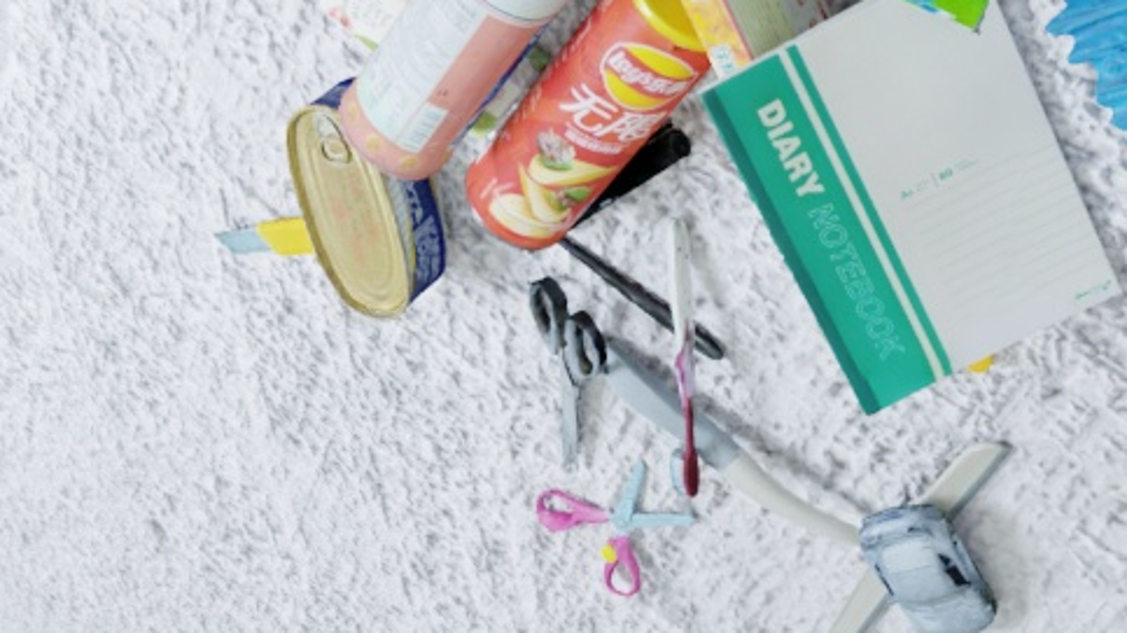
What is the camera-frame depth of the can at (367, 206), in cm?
131.2
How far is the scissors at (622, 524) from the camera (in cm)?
143.7
